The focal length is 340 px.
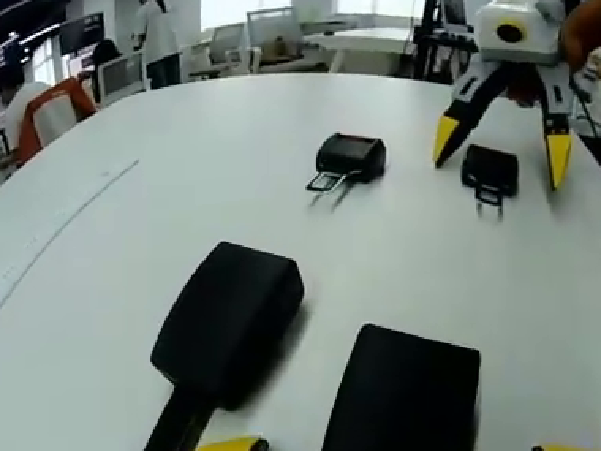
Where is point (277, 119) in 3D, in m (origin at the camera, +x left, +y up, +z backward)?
(0.037, 0.145, -0.448)

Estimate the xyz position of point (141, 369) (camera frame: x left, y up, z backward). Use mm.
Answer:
(93, -71, -160)

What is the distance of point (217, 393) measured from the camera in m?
0.124

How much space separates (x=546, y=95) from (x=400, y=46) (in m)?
1.631

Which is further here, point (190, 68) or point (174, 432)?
point (190, 68)

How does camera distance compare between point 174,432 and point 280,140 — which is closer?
point 174,432

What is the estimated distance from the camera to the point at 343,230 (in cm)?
23.2

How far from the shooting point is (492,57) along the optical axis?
0.828ft

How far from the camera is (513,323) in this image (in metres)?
0.151

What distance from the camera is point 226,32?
316.8cm

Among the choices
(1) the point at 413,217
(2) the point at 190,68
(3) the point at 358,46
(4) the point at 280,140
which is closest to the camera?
(1) the point at 413,217

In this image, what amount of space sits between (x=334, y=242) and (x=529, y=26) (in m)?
0.243

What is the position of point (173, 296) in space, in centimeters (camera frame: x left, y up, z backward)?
(8.3, -4.0, -20.0)

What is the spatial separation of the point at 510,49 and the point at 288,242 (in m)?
0.252

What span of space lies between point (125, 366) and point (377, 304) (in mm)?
150

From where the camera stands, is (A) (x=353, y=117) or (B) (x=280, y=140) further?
(A) (x=353, y=117)

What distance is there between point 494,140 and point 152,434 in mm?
442

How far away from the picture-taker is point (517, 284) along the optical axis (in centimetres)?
17.4

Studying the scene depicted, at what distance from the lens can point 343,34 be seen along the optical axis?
6.288 ft

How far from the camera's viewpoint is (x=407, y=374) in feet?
0.355

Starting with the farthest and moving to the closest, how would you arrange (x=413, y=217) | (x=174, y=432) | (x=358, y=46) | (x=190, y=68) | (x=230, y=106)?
(x=190, y=68) > (x=358, y=46) > (x=230, y=106) > (x=413, y=217) > (x=174, y=432)

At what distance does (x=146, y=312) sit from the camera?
0.633ft

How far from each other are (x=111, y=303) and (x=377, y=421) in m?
0.192
